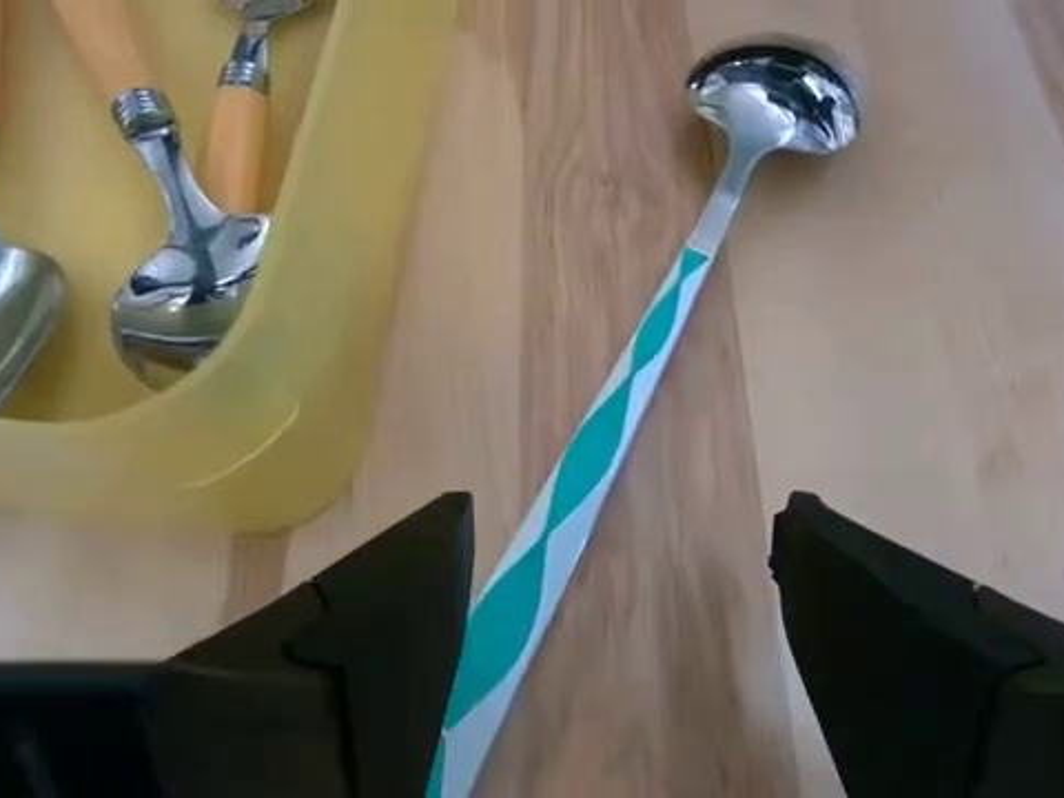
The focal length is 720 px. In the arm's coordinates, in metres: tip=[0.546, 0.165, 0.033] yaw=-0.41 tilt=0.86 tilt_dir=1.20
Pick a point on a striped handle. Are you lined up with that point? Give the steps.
Striped handle: pixel (510, 617)
Spot straight below the gripper: (620, 577)
Error right in the image ~ -0.019 m
Error up in the image ~ -0.009 m
Image right, in the arm's axes = (cos(yaw), sin(yaw)) = (cos(-0.41), sin(-0.41)) = (0.917, -0.399)
Image up, in the arm's axes = (-sin(yaw), cos(yaw)) = (0.399, 0.917)
Move = error right * image right + error up * image up = -0.019 * (0.917, -0.399) + (-0.009) * (0.399, 0.917) = (-0.021, -0.001) m
Goal = tip + move = (0.546, 0.165) + (-0.021, -0.001) = (0.525, 0.164) m
Length of the move = sqrt((-0.021)**2 + (-0.001)**2) = 0.021 m
Lined up (within 0.02 m)? 0.021 >= 0.02, so no
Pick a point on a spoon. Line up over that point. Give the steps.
Spoon: pixel (772, 91)
Spot straight below the gripper: (620, 577)
Error right in the image ~ 0.039 m
Error up in the image ~ 0.109 m
Image right, in the arm's axes = (cos(yaw), sin(yaw)) = (cos(-0.41), sin(-0.41)) = (0.917, -0.399)
Image up, in the arm's axes = (-sin(yaw), cos(yaw)) = (0.399, 0.917)
Move = error right * image right + error up * image up = 0.039 * (0.917, -0.399) + 0.109 * (0.399, 0.917) = (0.079, 0.084) m
Goal = tip + move = (0.546, 0.165) + (0.079, 0.084) = (0.625, 0.249) m
Length of the move = sqrt(0.079**2 + 0.084**2) = 0.115 m
Lined up before moving (within 0.02 m)? 0.115 >= 0.02, so no
